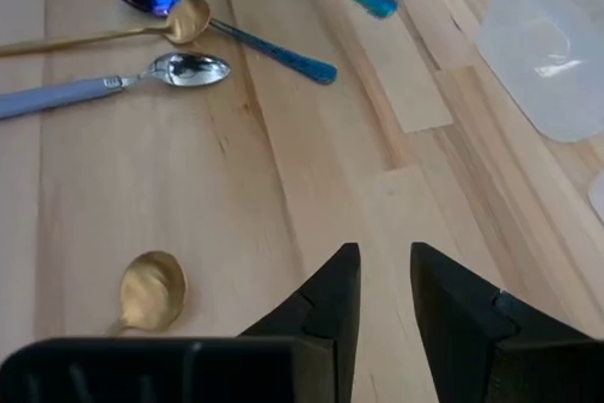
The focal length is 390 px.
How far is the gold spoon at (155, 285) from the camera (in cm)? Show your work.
Actual size: about 3.9 cm
Edges: (142, 329), (165, 252)
Apparent size = sqrt((165 - 142)^2 + (329 - 252)^2) = 80 px
Distance = focal length * actual size / apparent size = 390 * 3.9 / 80 = 19.0 cm
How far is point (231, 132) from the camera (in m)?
0.261
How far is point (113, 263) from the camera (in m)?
0.211
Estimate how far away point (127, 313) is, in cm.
19.4
